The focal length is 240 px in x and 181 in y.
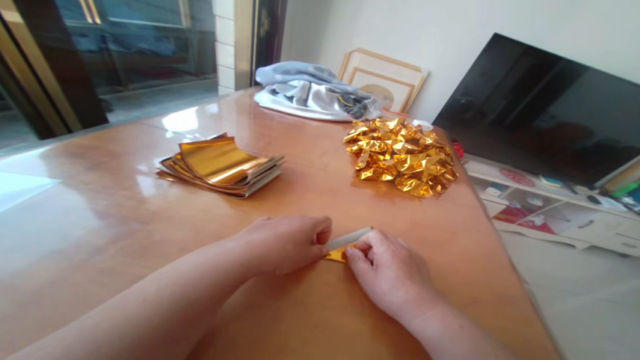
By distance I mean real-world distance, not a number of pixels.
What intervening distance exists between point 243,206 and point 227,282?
193 millimetres

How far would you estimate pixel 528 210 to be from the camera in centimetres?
161.0

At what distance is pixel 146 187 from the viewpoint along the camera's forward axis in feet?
1.36

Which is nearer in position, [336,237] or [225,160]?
[336,237]

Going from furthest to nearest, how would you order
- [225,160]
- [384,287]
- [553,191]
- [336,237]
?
[553,191] > [225,160] > [336,237] > [384,287]

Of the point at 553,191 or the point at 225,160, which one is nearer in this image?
the point at 225,160

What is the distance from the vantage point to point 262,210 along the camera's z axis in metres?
0.39

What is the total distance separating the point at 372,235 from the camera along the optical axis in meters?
0.30

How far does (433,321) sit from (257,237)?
7.75 inches

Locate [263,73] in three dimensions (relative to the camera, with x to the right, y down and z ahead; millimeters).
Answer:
(-189, -500, 903)

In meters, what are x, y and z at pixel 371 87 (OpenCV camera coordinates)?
(0.319, -0.754, 1.423)

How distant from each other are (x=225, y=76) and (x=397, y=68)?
37.57 inches

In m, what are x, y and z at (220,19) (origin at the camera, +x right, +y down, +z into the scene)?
(-0.427, -0.957, 1.195)

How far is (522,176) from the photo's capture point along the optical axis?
1.34m

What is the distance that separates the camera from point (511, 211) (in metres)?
1.61

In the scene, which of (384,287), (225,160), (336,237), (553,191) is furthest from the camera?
(553,191)

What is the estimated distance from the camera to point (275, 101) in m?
0.80

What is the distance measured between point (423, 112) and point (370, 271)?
1.36m

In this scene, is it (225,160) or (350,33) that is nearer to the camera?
(225,160)

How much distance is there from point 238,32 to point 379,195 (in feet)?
4.12

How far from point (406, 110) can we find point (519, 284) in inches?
54.12

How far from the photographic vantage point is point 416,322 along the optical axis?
0.22 meters

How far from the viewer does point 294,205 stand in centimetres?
40.4
